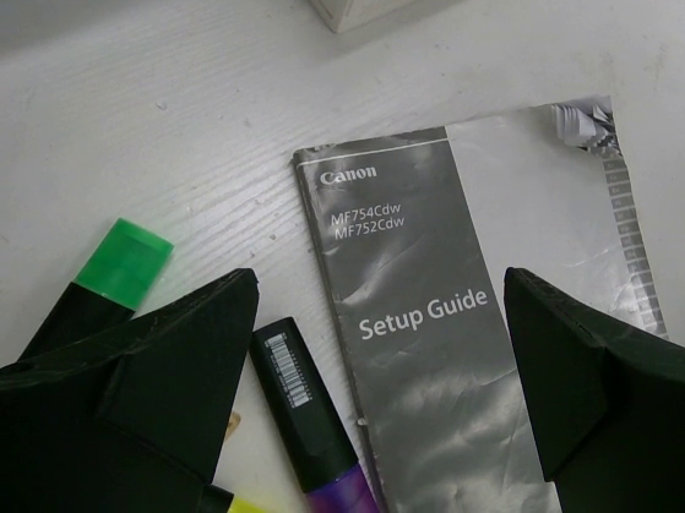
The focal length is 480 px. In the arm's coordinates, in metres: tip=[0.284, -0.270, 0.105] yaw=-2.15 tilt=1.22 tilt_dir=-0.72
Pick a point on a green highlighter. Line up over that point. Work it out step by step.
Green highlighter: pixel (107, 292)
Where the gripper would land: (317, 316)
Error right in the picture ≈ -0.090 m
Error up in the picture ≈ 0.004 m
Picture right, in the arm's axes = (cos(yaw), sin(yaw)) = (cos(-2.15), sin(-2.15)) = (-0.547, -0.837)
Picture up, in the arm's axes = (-sin(yaw), cos(yaw)) = (0.837, -0.547)
Move = error right × picture right + error up × picture up = -0.090 × (-0.547, -0.837) + 0.004 × (0.837, -0.547) = (0.053, 0.073) m
New position = tip + move = (0.284, -0.270) + (0.053, 0.073) = (0.337, -0.197) m
Length of the move = √(0.053² + 0.073²) = 0.090 m
Lined up to begin with (within 0.02 m)? 0.090 ≥ 0.02, so no
